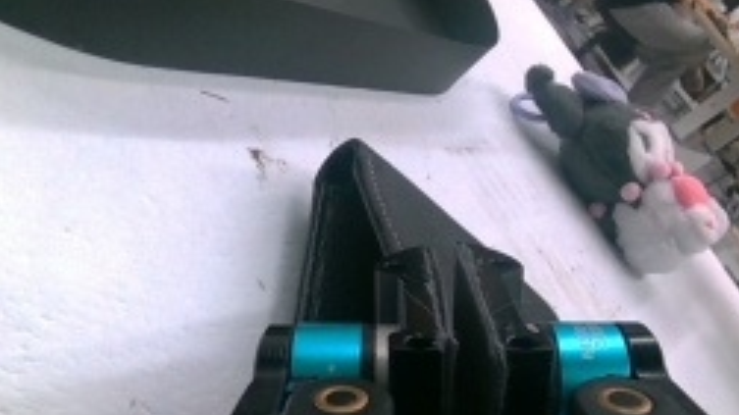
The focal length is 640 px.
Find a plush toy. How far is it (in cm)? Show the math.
Pixel: (658, 213)
Edges: (569, 88), (686, 254)
Apparent size = sqrt((686 - 569)**2 + (254 - 88)**2) = 203 px
True size ~ 10.9 cm
Distance from the camera = focal length * true size / apparent size = 640 * 10.9 / 203 = 34.4 cm
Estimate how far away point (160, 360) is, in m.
0.12
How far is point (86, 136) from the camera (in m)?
0.14
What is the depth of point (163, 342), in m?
0.12
